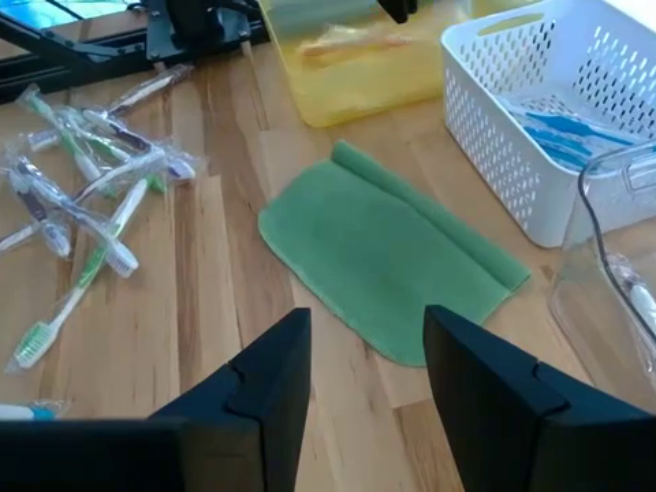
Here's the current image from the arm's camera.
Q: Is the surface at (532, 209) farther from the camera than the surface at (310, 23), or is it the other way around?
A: the surface at (310, 23)
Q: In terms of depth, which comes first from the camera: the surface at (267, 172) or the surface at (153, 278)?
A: the surface at (153, 278)
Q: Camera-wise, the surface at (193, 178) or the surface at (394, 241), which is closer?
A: the surface at (394, 241)
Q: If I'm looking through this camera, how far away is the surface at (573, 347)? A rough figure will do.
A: 0.28 metres
